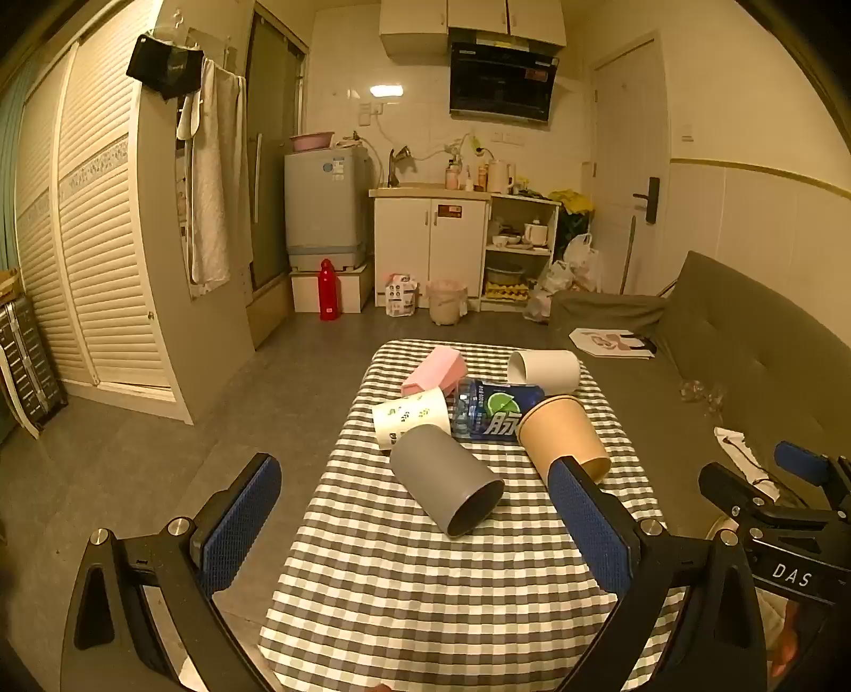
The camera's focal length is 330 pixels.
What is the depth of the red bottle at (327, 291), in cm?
206.5
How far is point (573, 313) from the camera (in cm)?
118.4
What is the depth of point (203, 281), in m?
1.097
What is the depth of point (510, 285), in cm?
216.3
